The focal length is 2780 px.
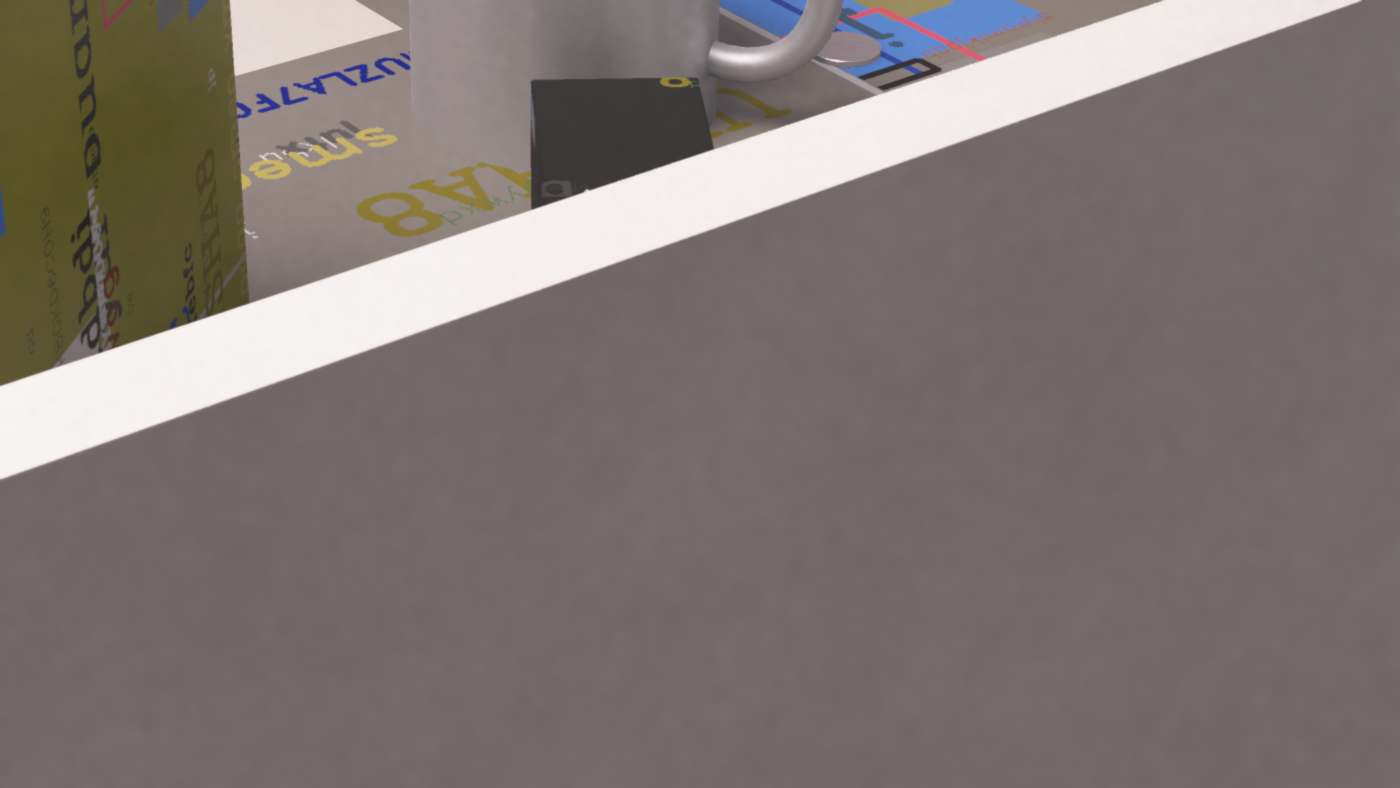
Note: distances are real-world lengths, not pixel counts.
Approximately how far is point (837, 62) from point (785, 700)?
402mm

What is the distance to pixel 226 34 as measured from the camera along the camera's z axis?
618mm

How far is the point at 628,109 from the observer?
722mm

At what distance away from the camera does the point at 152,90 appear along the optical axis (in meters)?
0.577

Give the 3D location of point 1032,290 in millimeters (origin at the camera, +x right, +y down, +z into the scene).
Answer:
(55, -17, 462)

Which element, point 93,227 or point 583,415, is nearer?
point 583,415

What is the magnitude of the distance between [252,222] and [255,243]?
0.039 feet

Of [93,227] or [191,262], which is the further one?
[191,262]

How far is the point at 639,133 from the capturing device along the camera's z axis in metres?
0.710

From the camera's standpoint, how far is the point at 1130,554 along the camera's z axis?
515 mm

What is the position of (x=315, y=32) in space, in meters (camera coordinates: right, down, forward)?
(-0.118, -0.110, 0.850)

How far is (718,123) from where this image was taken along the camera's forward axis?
803 mm

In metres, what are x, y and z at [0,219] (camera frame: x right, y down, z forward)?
(-0.128, -0.032, 0.508)

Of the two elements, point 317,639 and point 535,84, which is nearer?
point 317,639

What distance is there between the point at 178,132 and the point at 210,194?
0.028 m

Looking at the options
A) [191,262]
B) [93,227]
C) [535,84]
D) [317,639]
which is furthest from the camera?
[535,84]

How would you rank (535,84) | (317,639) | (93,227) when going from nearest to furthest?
(317,639)
(93,227)
(535,84)

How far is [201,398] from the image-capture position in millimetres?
362

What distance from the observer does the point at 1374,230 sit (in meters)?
0.521

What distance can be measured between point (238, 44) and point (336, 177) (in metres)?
0.095

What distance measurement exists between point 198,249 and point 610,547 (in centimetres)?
22.5

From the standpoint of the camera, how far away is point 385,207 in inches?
29.64

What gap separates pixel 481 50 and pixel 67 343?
237 millimetres
